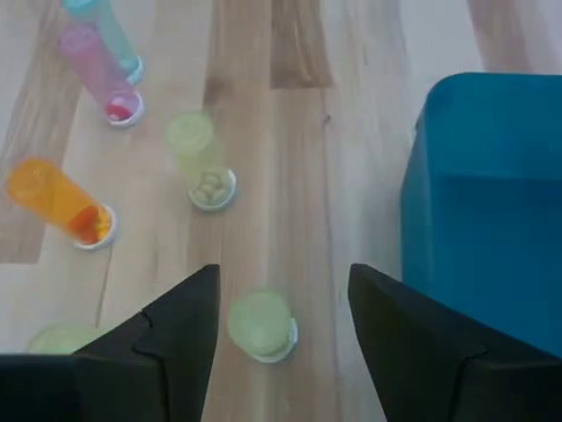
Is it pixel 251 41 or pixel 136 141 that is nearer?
pixel 136 141

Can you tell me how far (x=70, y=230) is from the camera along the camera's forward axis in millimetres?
186

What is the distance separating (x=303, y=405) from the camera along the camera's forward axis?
0.574 feet

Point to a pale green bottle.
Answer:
(262, 322)

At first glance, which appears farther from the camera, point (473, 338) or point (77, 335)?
point (77, 335)

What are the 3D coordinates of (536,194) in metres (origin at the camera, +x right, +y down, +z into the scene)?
(0.134, -0.009, 0.210)

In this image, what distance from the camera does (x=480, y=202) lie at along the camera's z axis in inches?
8.22

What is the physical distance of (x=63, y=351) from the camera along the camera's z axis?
0.13m

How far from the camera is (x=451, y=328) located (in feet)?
0.23

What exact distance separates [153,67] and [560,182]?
0.829 feet

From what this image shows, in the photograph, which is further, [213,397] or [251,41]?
[251,41]

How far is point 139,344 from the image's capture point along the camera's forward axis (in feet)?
0.20

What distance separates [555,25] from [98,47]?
27.8 cm

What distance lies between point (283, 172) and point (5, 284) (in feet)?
0.56

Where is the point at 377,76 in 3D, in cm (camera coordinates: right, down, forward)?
(6.0, -8.4, 24.5)

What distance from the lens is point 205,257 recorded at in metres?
0.20

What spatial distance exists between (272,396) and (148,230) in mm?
109

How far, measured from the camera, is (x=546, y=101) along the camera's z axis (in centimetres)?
16.5
